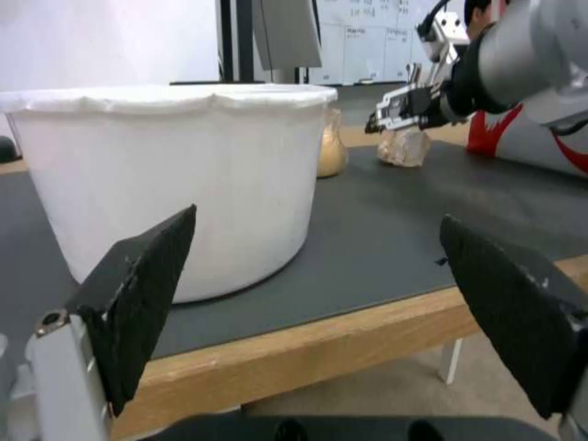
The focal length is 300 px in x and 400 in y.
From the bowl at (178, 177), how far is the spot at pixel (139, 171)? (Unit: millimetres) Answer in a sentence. A string stretched from the bowl at (178, 177) to the spot at pixel (139, 171) would measure 18 millimetres.
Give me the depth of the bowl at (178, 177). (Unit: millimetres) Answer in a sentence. From the lens, the bowl at (178, 177) is about 143 millimetres away.
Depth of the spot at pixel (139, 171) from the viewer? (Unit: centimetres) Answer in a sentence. The range from the camera to the spot at pixel (139, 171) is 14.1 centimetres.
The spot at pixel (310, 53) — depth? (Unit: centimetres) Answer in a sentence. Measured from the camera, the spot at pixel (310, 53) is 174.8 centimetres away.
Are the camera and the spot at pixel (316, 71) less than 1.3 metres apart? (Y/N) N
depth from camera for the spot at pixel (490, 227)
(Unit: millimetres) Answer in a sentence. The spot at pixel (490, 227) lies at roughly 272 millimetres from the camera.
